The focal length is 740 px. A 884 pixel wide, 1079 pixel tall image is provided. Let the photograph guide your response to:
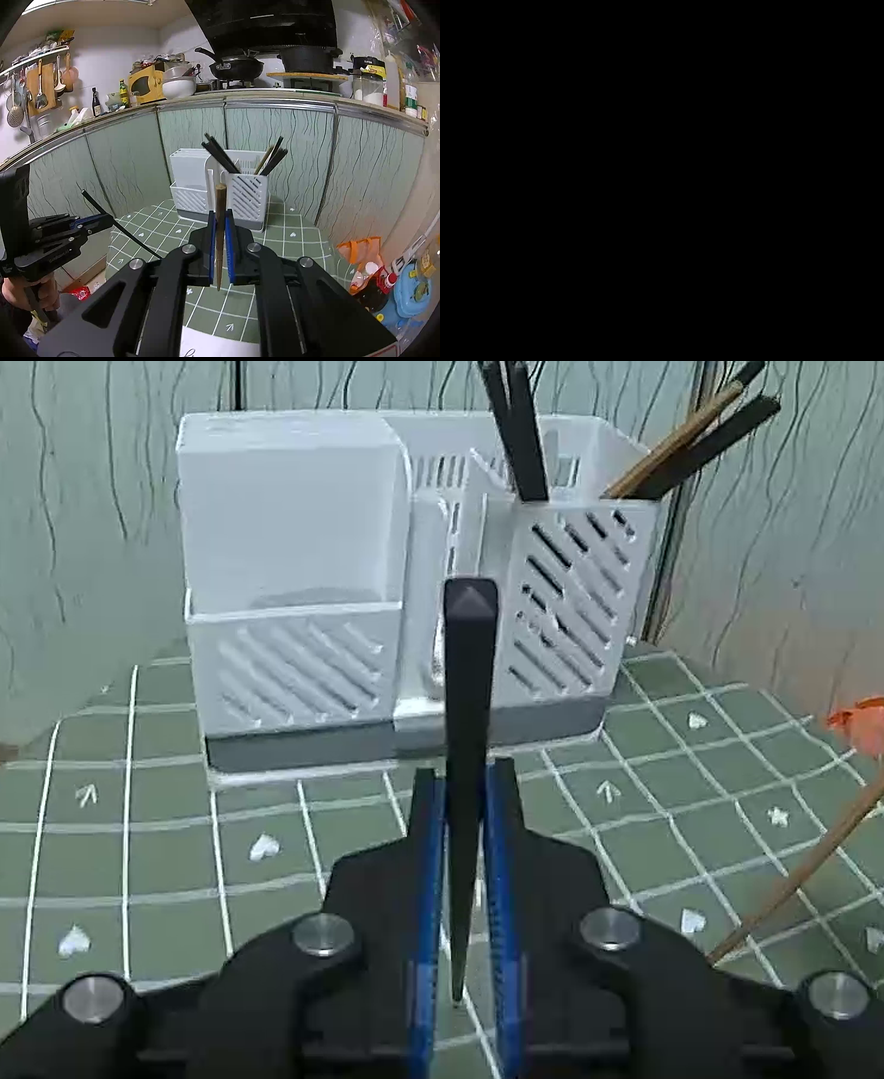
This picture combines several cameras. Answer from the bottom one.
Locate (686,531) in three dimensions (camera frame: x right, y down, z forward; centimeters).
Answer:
(25.9, -19.5, 72.6)

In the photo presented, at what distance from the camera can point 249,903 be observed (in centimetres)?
33.6

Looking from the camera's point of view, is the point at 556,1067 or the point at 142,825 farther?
the point at 142,825

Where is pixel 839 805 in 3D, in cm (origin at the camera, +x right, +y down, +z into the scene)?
(25.2, 6.2, 41.9)

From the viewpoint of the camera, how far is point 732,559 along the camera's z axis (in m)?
0.751

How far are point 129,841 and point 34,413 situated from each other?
519 millimetres

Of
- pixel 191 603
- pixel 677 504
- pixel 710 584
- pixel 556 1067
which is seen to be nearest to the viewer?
pixel 556 1067

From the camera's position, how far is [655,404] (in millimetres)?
653

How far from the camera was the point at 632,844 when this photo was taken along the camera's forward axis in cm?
38.9

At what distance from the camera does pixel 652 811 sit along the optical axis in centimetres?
41.2

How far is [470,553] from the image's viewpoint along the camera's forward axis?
13.66 inches

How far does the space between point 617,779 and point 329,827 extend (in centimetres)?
17.2

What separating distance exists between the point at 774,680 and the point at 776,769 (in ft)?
1.537

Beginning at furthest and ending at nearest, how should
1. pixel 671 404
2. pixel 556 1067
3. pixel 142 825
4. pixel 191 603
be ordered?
pixel 671 404 → pixel 142 825 → pixel 191 603 → pixel 556 1067

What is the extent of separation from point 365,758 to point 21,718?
2.253 ft

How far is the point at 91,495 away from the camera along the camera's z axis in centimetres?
68.1

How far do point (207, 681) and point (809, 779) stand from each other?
0.371 meters

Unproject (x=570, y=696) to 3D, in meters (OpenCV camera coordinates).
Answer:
(0.075, -0.013, 0.425)

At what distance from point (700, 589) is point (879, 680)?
0.351 m

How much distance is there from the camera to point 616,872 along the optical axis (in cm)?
37.2

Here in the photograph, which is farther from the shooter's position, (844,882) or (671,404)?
(671,404)

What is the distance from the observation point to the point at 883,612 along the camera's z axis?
81.2 cm

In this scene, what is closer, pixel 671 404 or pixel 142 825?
pixel 142 825
